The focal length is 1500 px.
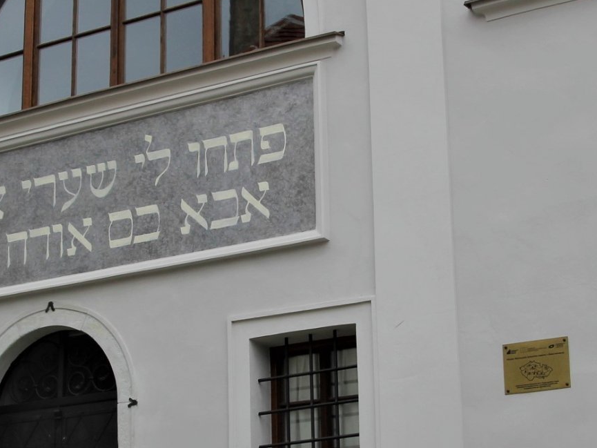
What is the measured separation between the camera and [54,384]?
404 inches

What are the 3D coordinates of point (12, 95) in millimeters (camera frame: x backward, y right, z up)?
(-11032, -2116, 947)

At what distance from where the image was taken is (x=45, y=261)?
1026 centimetres

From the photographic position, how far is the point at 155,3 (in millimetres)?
10517

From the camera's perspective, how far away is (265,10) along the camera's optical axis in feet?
33.0

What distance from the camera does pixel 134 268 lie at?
983cm

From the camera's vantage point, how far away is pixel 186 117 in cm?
988

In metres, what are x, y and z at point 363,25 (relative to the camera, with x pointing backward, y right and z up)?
(-9.37, 0.40, 1.23)

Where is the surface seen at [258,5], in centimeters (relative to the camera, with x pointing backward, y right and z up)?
(-1008, -27, 146)

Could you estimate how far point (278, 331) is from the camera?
30.1ft

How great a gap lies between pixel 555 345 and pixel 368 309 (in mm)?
1185

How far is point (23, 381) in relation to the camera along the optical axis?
1039cm

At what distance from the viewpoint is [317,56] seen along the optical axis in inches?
371
